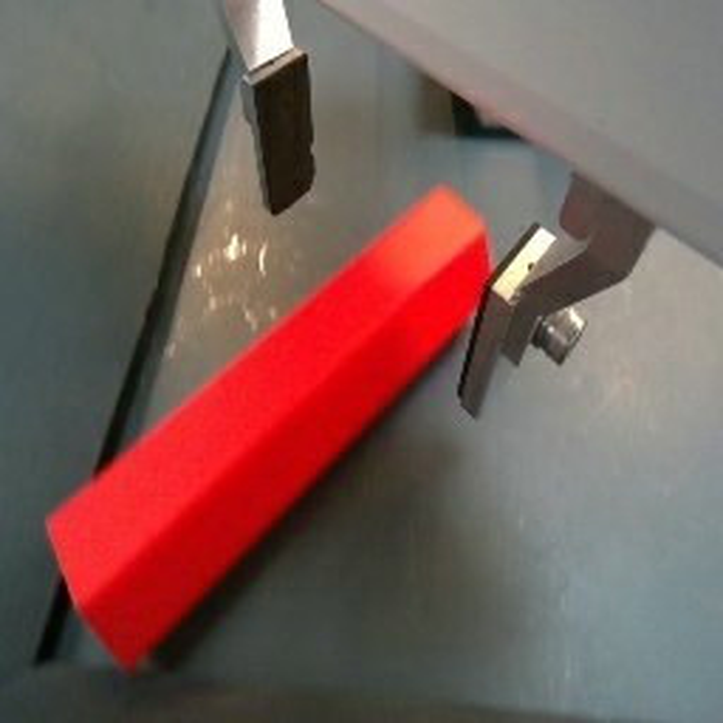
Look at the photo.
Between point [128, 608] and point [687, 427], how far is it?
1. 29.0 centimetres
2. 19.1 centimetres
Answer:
2.
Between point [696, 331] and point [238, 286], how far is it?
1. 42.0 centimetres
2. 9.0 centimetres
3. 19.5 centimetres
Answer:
3.
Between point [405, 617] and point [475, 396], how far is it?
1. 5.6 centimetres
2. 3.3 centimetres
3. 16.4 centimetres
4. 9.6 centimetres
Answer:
1.
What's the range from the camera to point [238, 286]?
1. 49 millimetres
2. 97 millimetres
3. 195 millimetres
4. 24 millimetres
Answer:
3.
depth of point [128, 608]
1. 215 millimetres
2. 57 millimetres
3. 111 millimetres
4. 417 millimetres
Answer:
3.
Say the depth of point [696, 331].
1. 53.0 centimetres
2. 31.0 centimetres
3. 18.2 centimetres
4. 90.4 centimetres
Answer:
3.
